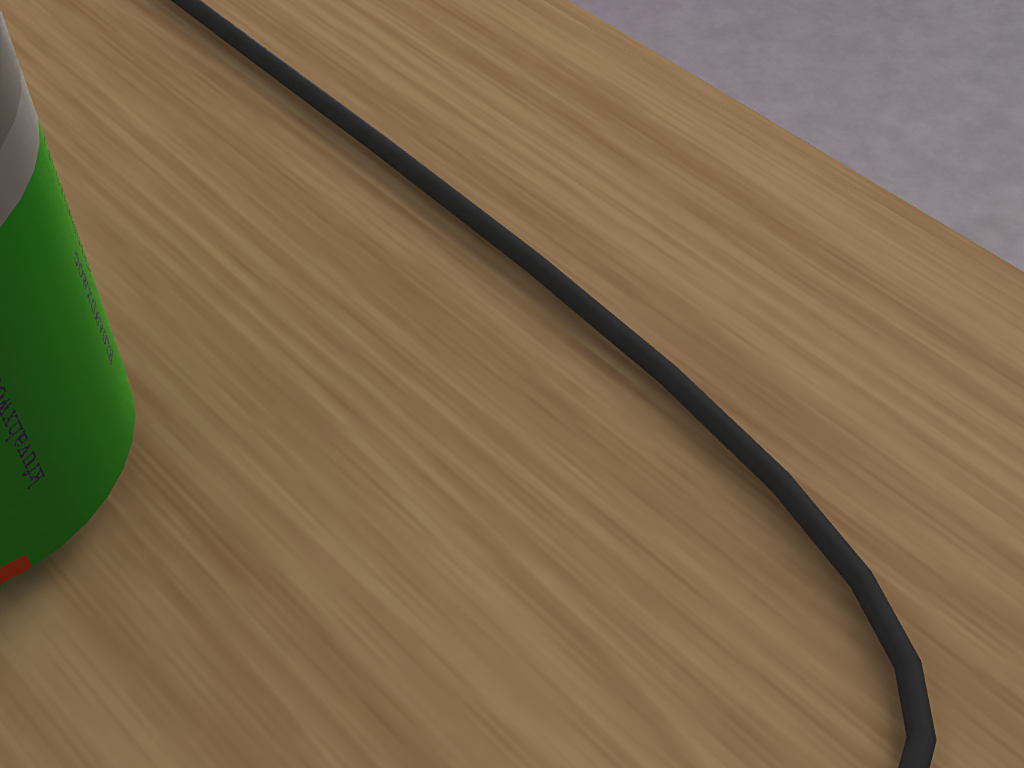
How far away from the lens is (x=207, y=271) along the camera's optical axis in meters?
0.251

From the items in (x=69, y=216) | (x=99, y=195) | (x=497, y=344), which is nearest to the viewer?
(x=69, y=216)

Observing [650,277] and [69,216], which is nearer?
[69,216]

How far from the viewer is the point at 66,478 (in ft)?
0.655

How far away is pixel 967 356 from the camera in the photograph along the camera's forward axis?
236 millimetres

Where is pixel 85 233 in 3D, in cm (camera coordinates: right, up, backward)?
(-8.0, 2.8, -25.8)

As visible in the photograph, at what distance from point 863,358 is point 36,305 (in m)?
0.135

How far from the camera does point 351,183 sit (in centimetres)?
26.6

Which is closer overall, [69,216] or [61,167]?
[69,216]

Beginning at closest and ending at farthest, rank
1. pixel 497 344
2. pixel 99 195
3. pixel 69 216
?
1. pixel 69 216
2. pixel 497 344
3. pixel 99 195

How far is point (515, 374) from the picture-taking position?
235 mm

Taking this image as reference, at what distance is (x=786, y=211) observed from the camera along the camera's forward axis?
0.260 metres

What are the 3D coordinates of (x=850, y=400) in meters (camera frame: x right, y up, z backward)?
(0.057, -0.003, -0.230)

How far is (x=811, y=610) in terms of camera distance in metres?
0.205

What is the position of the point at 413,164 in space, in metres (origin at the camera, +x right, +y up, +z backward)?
(-0.019, 0.042, -0.263)

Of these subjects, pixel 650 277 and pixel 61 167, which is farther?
pixel 61 167

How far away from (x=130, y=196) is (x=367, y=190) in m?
0.045

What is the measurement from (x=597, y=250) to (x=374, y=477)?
0.209 feet

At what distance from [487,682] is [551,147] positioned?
0.385 ft

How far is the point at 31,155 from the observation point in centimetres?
17.4

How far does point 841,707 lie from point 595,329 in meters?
0.079

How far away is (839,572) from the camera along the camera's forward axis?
20.7 centimetres

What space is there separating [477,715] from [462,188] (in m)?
0.110
